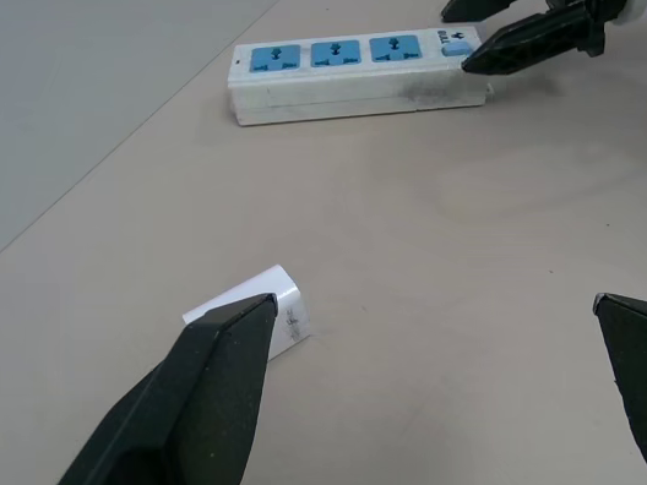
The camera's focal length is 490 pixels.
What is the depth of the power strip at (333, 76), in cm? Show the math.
Actual size ~ 14.8 cm
Opposite edges: (228, 86), (460, 66)
Apparent size = sqrt((460 - 228)**2 + (86 - 66)**2) = 233 px
Distance = focal length * actual size / apparent size = 490 * 14.8 / 233 = 31.1 cm
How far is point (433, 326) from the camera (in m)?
0.23
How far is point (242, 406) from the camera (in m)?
0.08
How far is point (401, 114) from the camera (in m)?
0.33
